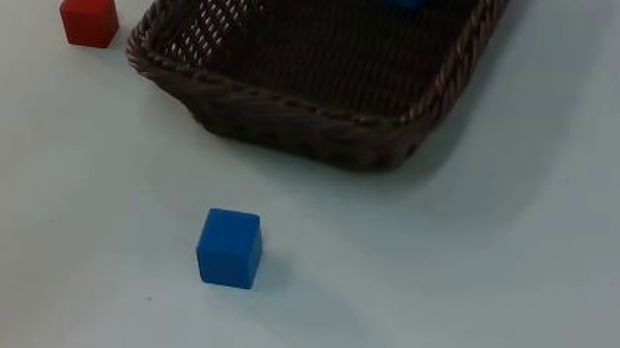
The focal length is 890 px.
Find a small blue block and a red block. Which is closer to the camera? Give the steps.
Small blue block: at (229, 248), depth ≈ 46.3 cm
Red block: at (88, 9), depth ≈ 60.3 cm
Depths: 46.3 < 60.3
Closer: small blue block
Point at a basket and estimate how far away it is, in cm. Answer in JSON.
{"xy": [288, 60], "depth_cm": 58.2}
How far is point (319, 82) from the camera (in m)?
0.567
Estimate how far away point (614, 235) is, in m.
0.494
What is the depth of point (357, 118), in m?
0.466
